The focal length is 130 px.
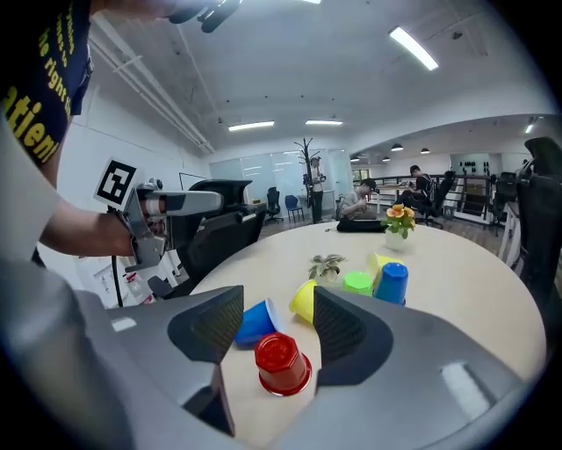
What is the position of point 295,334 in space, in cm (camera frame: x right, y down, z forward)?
(2.7, 19.5, 18.9)

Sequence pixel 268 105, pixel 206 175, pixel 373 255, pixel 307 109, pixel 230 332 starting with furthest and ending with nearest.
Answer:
pixel 206 175, pixel 307 109, pixel 268 105, pixel 373 255, pixel 230 332

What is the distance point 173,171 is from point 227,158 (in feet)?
6.828

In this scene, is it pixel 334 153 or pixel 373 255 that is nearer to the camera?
pixel 373 255

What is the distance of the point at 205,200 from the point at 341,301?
192 mm

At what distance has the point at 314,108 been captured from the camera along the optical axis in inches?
130.47

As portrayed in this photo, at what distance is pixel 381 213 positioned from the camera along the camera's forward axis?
311.5cm

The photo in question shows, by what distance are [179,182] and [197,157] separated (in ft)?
5.341

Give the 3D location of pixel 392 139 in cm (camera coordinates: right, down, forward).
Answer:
(332.9, -245.3, 283.1)

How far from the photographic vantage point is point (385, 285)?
0.185 metres

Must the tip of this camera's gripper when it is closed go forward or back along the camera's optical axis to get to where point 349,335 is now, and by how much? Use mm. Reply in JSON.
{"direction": "back", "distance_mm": 51}

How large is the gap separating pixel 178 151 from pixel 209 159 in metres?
1.415

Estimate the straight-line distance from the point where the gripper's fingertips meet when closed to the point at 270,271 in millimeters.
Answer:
315

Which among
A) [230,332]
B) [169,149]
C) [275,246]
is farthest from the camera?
[169,149]

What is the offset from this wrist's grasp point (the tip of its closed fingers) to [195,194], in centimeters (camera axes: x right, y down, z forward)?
(-10.9, -9.1, 5.6)

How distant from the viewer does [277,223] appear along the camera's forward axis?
4203 mm

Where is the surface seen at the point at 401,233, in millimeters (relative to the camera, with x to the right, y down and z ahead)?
(358, 33, 307)

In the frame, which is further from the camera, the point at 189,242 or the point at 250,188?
the point at 250,188

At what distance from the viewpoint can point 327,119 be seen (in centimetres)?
318.2

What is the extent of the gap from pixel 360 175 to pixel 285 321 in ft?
19.912

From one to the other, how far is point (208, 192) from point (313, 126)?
5238 millimetres

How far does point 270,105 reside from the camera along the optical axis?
2.998 meters

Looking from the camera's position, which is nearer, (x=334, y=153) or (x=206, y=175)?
(x=206, y=175)

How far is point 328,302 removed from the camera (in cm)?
7.5

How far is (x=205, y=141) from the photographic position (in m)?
3.045

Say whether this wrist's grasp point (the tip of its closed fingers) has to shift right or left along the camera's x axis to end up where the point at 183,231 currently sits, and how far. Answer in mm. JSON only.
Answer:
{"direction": "left", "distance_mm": 166}

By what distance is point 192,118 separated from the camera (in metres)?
2.484
